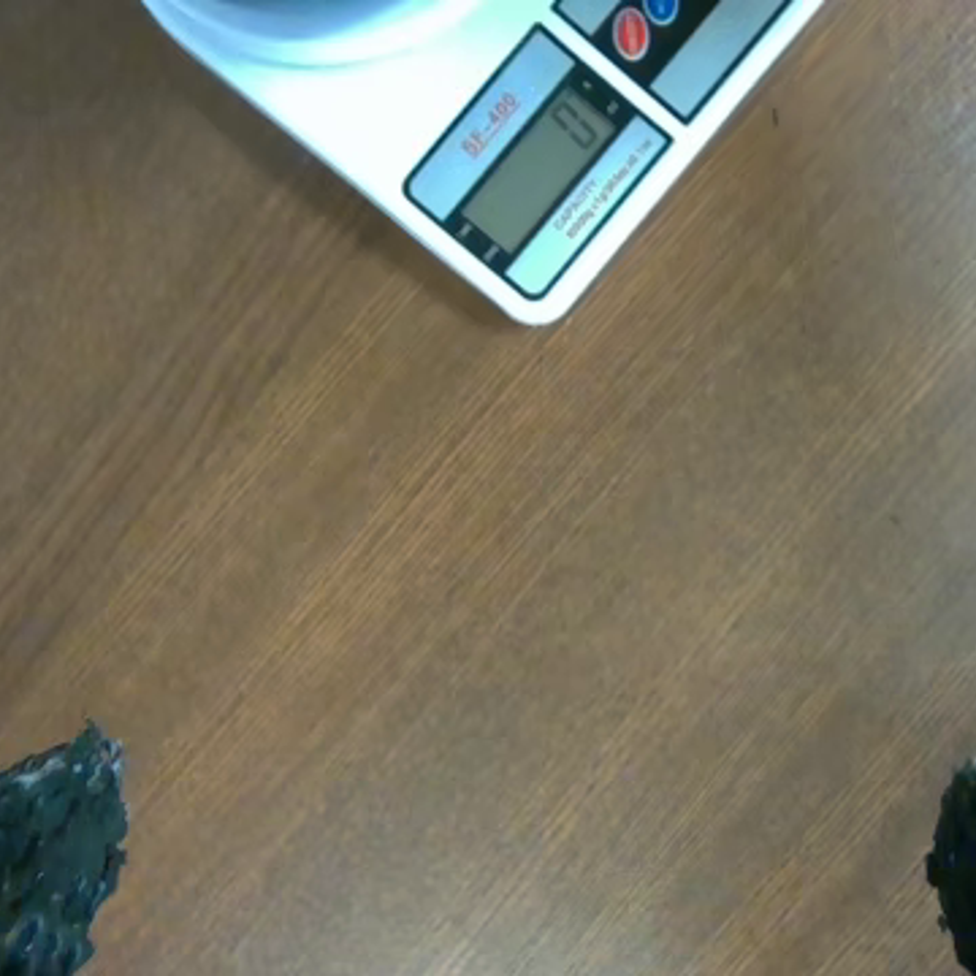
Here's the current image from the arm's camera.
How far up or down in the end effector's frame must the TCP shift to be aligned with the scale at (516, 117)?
Up 0.056 metres

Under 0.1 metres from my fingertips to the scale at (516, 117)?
No

